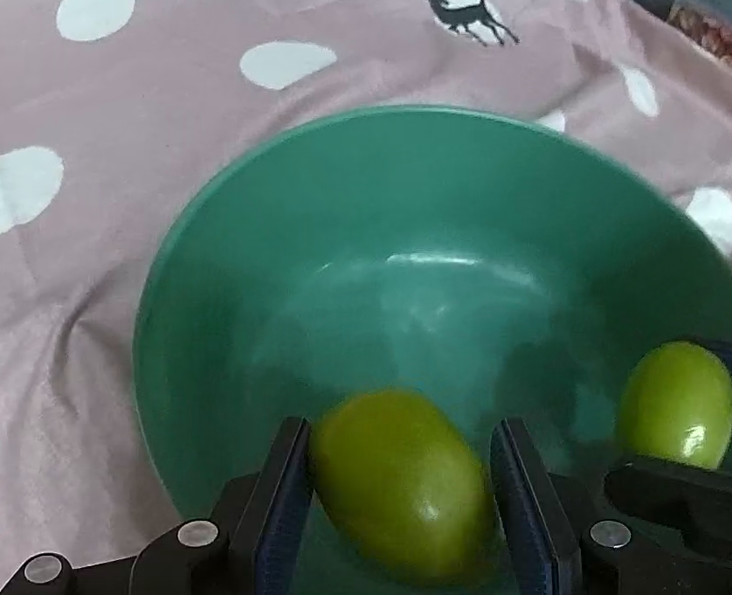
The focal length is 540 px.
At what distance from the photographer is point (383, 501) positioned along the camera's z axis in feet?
0.31

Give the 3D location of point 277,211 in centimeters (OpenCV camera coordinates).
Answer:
(-3.4, -3.2, 20.1)

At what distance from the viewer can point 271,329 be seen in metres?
0.21

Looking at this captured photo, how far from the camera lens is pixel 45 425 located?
17.2 centimetres

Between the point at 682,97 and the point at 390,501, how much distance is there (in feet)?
1.84

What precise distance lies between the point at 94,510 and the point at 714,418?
0.649 feet

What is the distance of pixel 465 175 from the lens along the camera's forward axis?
0.746ft

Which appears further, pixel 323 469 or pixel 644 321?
pixel 644 321

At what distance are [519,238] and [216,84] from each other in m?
0.23

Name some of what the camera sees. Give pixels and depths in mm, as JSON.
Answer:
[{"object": "green fruit", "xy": [402, 496], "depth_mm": 94}, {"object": "green bowl", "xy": [323, 186], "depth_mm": 211}]

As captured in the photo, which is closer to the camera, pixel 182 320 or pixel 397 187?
pixel 182 320

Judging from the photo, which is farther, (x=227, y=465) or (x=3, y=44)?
(x=3, y=44)

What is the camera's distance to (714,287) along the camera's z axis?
177 millimetres

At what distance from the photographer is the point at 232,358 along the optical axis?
7.59 inches

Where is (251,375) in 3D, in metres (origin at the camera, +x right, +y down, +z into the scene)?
(-0.043, 0.029, 0.198)

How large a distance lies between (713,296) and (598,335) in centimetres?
6.2

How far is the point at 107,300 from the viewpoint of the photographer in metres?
0.20

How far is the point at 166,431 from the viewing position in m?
0.13
